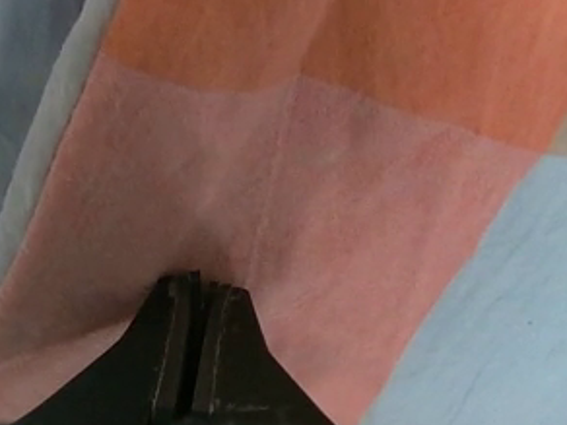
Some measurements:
Q1. What's the range from the camera to the spot at column 185, row 119? Answer in centimetres.
A1. 12.2 centimetres

Q2. Which is the closer of the two, the spot at column 453, row 160 or the spot at column 107, row 262?
A2. the spot at column 107, row 262

Q3. What depth does the camera see the spot at column 566, row 237 at? Answer in centimetres.
A3. 18.0 centimetres

Q4. Tell me if the spot at column 123, row 373 is nearer to the camera than 20 centimetres. Reply YES or NO.
A4. YES

Q5. What's the length of the vector from the spot at column 566, row 237 to the spot at column 10, row 229? Answer in centimetres.
A5. 12.4 centimetres

